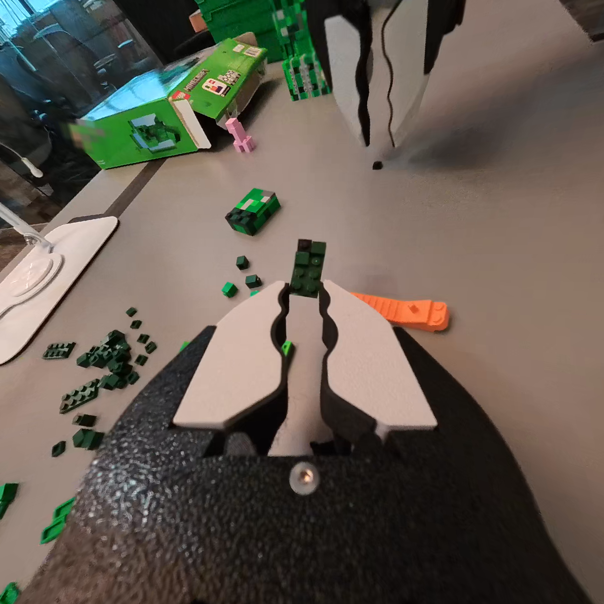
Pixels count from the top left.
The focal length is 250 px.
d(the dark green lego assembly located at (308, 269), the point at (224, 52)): 0.512 m
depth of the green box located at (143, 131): 0.410 m
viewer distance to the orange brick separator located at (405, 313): 0.158 m
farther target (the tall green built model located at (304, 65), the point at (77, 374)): the tall green built model located at (304, 65)
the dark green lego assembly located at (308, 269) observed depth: 0.141 m
